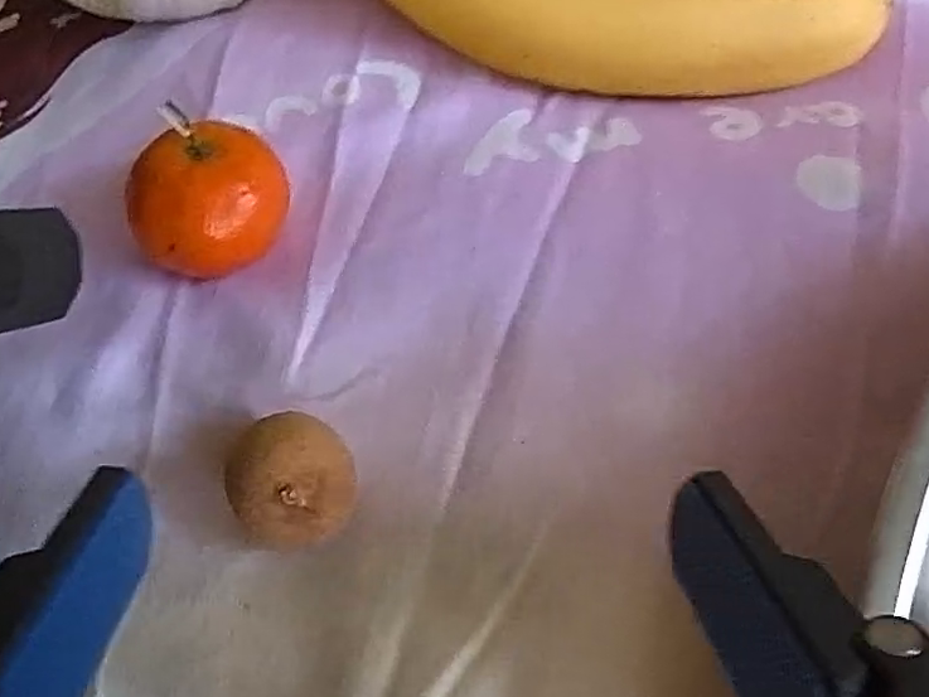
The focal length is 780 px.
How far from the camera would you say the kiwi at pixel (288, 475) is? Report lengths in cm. 13.3 cm
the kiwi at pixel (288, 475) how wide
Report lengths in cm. 2.4 cm
